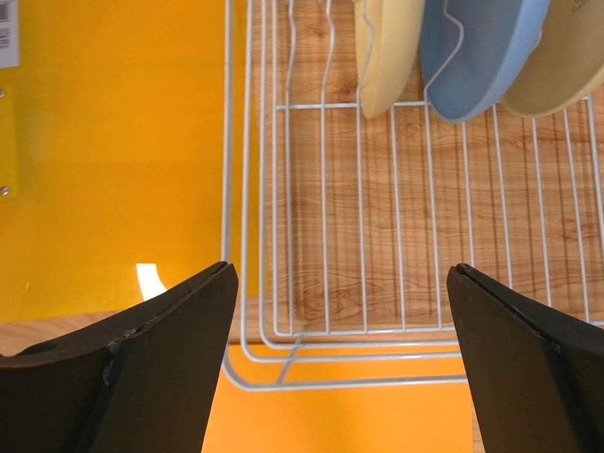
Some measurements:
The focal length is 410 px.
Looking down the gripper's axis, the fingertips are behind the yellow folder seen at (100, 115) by 22.1 cm.
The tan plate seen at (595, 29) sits 23.2 cm from the gripper's fingertips.
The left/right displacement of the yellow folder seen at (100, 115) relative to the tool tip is 21.3 cm left.
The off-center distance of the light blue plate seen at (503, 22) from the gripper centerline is 9.1 cm right.
